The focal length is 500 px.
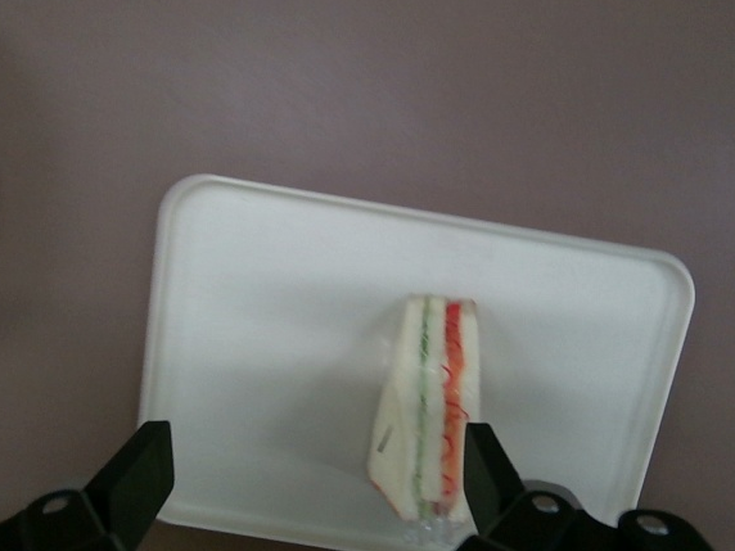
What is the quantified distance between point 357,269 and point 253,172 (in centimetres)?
9.9

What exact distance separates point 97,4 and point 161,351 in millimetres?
242

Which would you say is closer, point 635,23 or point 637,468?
point 635,23

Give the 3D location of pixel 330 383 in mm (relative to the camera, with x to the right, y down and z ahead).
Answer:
(-27, 80, 369)

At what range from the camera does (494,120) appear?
34.1 cm

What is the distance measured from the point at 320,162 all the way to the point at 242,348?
0.146 metres

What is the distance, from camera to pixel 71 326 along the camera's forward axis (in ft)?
1.188

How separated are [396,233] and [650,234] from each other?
181mm

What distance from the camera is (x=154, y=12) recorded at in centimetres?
32.8

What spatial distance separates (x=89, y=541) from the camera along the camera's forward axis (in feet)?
0.291

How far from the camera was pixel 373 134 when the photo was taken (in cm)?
34.2

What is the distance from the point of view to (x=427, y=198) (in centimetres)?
34.9

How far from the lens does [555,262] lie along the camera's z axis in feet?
1.169

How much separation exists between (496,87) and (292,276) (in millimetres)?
192

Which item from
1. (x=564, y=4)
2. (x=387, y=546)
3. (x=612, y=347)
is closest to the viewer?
(x=564, y=4)

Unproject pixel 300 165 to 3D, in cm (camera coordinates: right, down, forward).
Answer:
(-4.7, -7.7, 34.5)

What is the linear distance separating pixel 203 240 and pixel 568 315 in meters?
0.267

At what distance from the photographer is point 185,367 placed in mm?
365

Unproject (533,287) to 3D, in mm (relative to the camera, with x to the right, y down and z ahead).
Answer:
(119, 8, 359)

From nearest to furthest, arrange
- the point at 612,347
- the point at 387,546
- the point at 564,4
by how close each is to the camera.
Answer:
the point at 564,4
the point at 612,347
the point at 387,546

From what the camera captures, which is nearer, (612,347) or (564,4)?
(564,4)

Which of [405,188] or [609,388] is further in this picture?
[609,388]

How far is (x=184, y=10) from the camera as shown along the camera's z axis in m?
0.328
